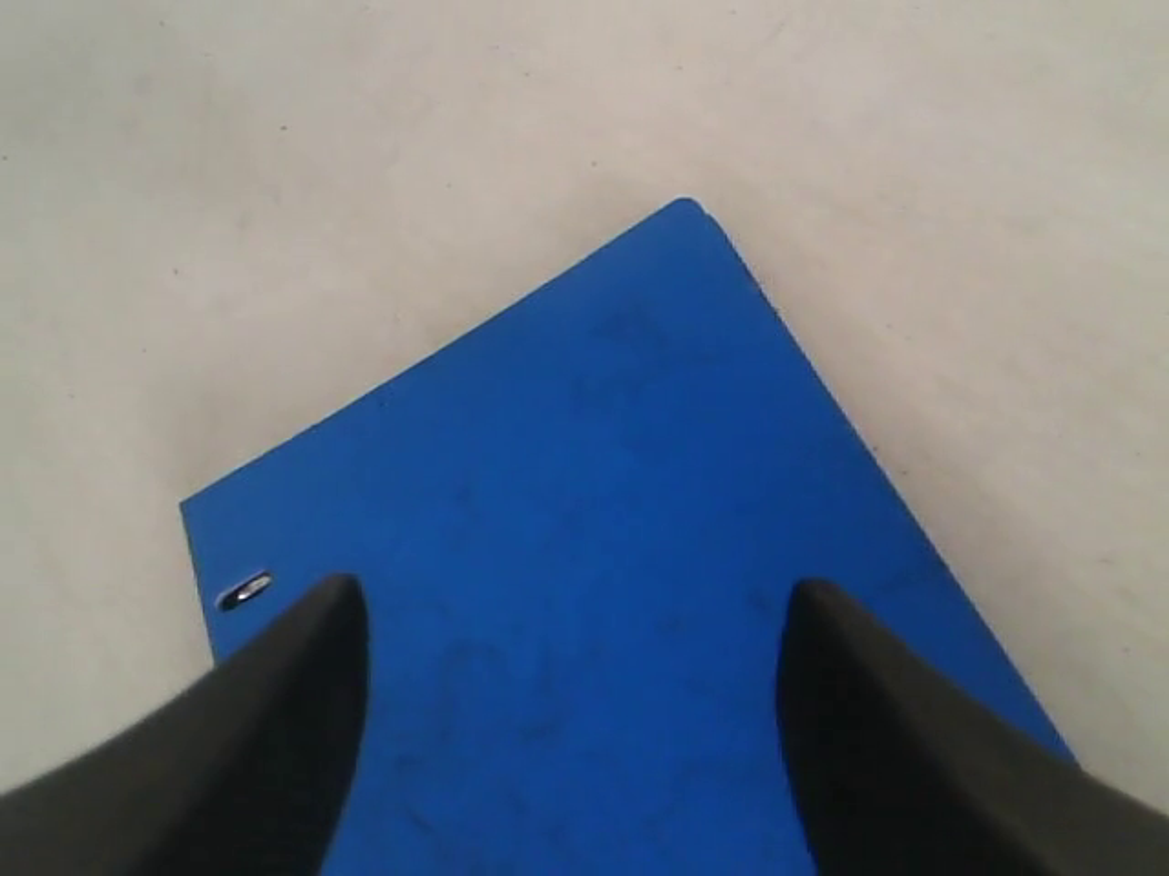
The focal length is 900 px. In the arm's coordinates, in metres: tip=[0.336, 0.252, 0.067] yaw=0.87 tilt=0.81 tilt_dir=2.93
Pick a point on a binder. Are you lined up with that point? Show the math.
Binder: at (603, 510)
Where the gripper would land if it went straight down: (711, 664)
Error right in the picture: about -0.022 m
Error up in the picture: about 0.030 m
Picture right, in the arm's axes = (cos(yaw), sin(yaw)) = (cos(0.87), sin(0.87)) = (0.645, 0.764)
Picture up, in the arm's axes = (-sin(yaw), cos(yaw)) = (-0.764, 0.645)
Move = error right * picture right + error up * picture up = -0.022 * (0.645, 0.764) + 0.030 * (-0.764, 0.645) = (-0.037, 0.003) m
Goal = tip + move = (0.336, 0.252) + (-0.037, 0.003) = (0.299, 0.255) m
Distance to move = sqrt((-0.037)^2 + 0.003^2) = 0.037 m
Lined up (within 0.02 m)? 0.037 >= 0.02, so no
